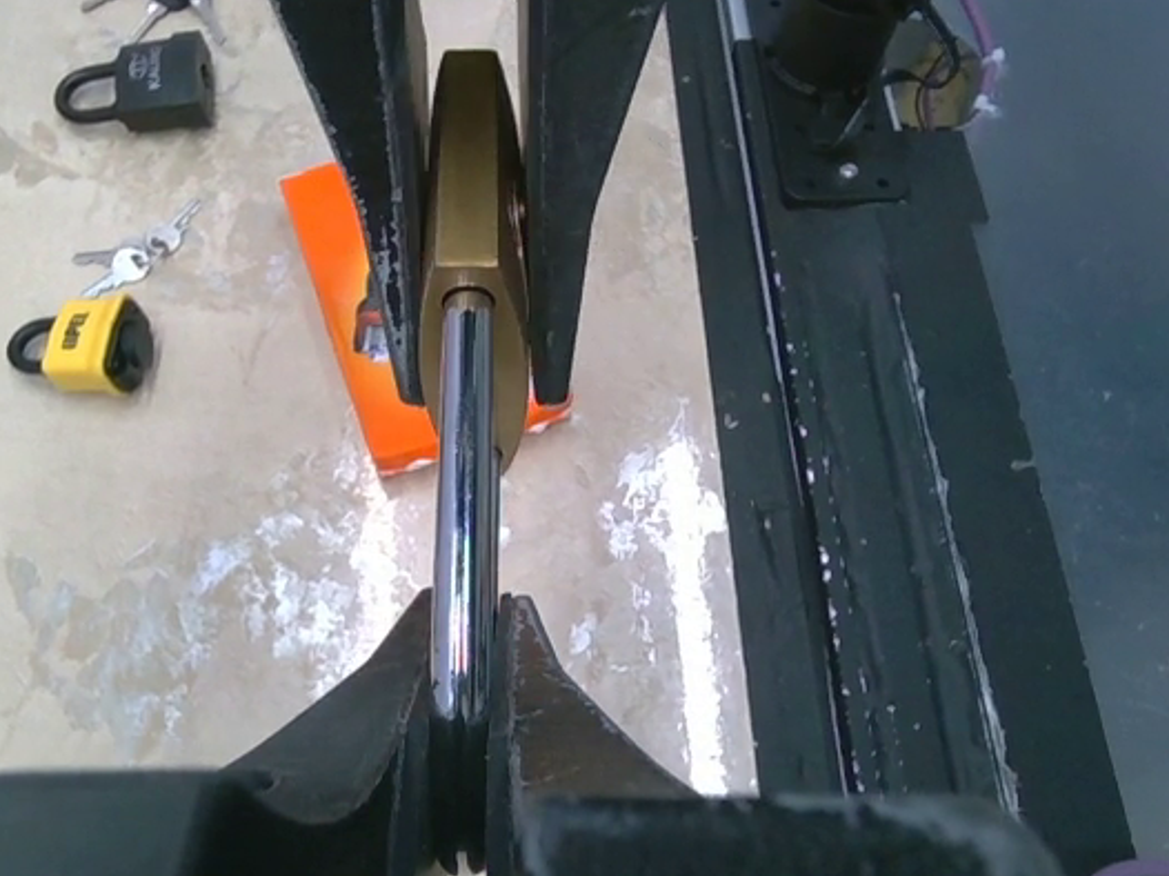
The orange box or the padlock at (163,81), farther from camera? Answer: padlock
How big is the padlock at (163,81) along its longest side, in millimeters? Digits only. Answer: 91
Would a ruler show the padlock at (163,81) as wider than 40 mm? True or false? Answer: true
